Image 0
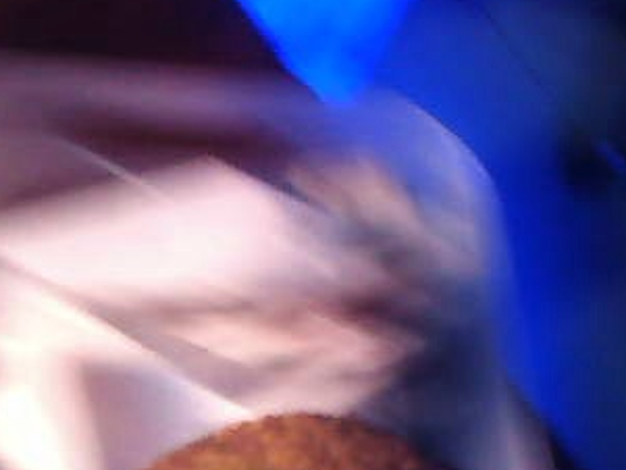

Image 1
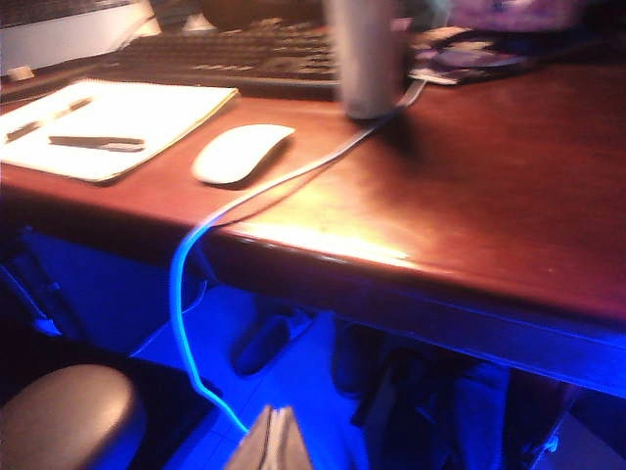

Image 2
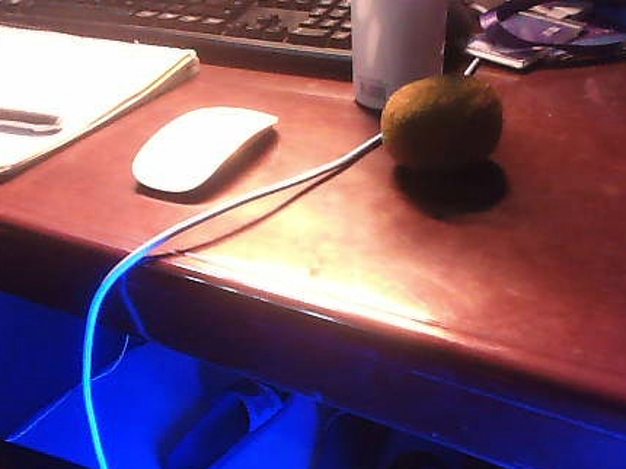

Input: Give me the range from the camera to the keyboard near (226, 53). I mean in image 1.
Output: approximately 64.1 cm
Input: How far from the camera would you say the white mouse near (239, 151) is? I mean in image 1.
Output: approximately 42.4 cm
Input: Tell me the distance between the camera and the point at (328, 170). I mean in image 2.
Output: approximately 40.9 cm
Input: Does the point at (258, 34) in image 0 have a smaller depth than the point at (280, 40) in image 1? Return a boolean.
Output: true
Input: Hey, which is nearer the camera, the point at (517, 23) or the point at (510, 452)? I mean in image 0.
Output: the point at (510, 452)
